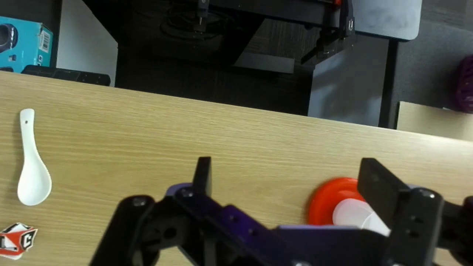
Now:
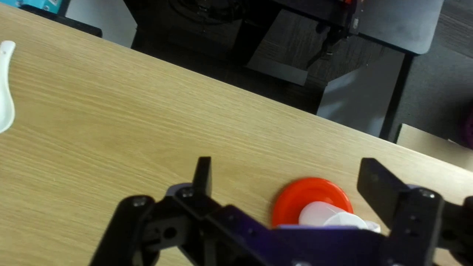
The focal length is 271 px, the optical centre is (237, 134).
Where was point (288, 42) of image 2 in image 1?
[270, 33]
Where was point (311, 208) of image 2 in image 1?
[343, 207]
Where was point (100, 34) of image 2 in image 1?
[109, 82]
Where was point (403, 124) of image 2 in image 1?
[401, 101]
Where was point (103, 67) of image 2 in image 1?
[124, 116]
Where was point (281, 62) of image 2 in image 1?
[267, 54]
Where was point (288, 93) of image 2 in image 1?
[279, 83]
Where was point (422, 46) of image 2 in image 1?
[411, 32]
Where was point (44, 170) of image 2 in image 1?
[90, 224]
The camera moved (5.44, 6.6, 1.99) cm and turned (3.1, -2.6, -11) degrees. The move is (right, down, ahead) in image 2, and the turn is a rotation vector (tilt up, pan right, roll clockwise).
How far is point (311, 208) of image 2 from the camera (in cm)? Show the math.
Same point in image 1: (343, 207)
Lens distortion: small
Corrected for the turn = (343, 207) rotated by (-3.1, 2.6, 11) degrees = (341, 245)
Disparity in y = 245 - 208 = 37 px
Pixels from centre = 245 - 134 = 111 px
Depth = (focal length * move down - pixels from centre * move ahead) / disparity = (271 * 6.6 - 111 * 1.99) / 37 = (1788.6 - 220.89) / 37 = 1567.71 / 37 = 42.4 cm
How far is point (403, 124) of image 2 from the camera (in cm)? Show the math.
Same point in image 1: (401, 101)
Lens distortion: small
Corrected for the turn = (401, 101) rotated by (-3.1, 2.6, 11) degrees = (420, 149)
Disparity in y = 149 - 124 = 25 px
Pixels from centre = 149 - 134 = 15 px
Depth = (focal length * move down - pixels from centre * move ahead) / disparity = (271 * 6.6 - 15 * 1.99) / 25 = (1788.6 - 29.85) / 25 = 1758.75 / 25 = 70.3 cm
